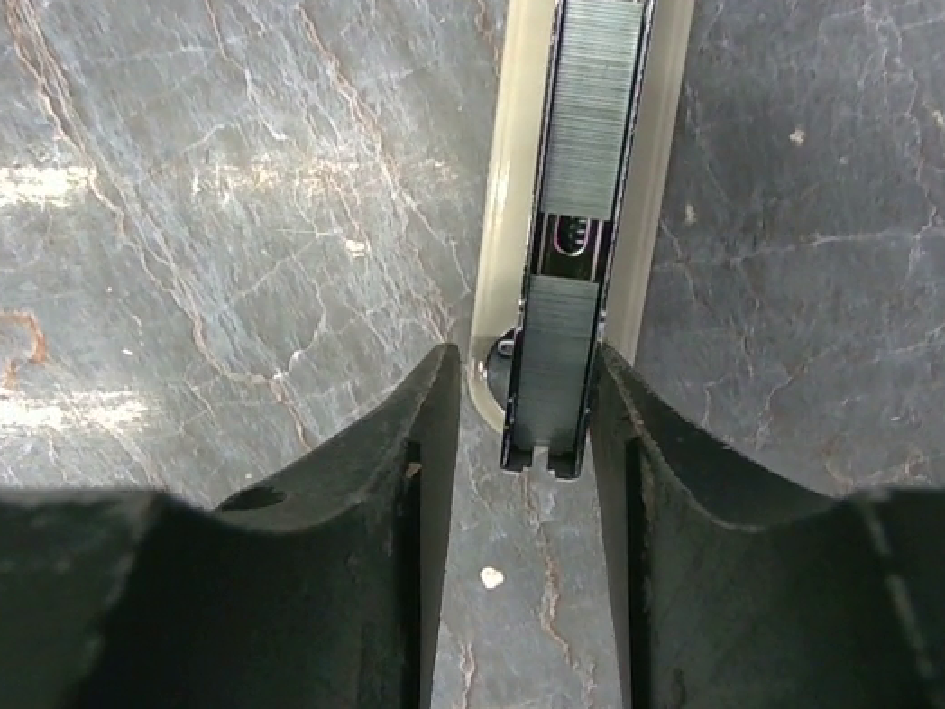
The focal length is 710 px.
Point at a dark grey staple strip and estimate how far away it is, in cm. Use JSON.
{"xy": [601, 27], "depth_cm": 11.0}
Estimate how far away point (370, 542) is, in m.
0.06
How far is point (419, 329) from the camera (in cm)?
16.4
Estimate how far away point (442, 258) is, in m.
0.16
